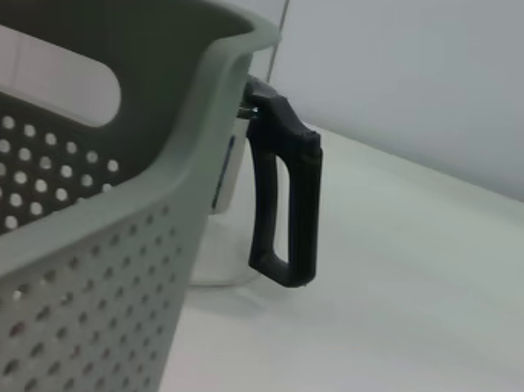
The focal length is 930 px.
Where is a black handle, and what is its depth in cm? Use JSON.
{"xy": [278, 135], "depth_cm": 51.4}
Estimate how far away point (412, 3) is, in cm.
90.0
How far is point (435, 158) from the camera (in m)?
0.932
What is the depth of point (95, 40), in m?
0.358
